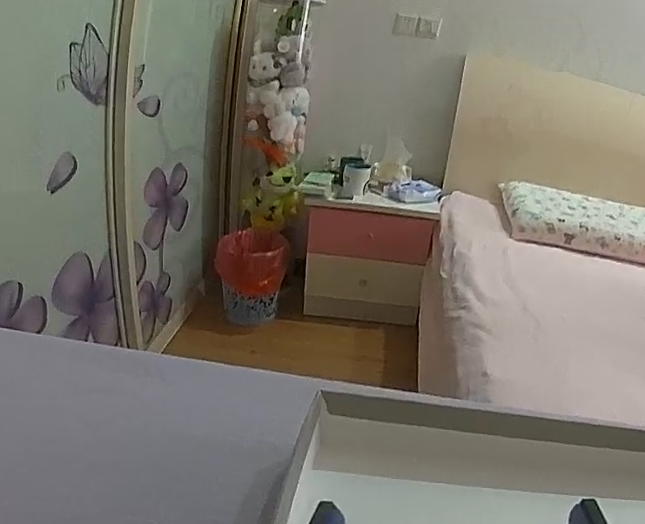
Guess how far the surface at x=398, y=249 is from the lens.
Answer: 184.3 cm.
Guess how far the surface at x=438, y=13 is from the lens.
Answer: 188.7 cm.
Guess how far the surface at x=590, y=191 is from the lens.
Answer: 191.8 cm.
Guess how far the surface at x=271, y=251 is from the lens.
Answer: 184.9 cm.
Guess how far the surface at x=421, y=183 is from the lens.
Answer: 198.6 cm.
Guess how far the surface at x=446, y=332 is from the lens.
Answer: 120.6 cm.
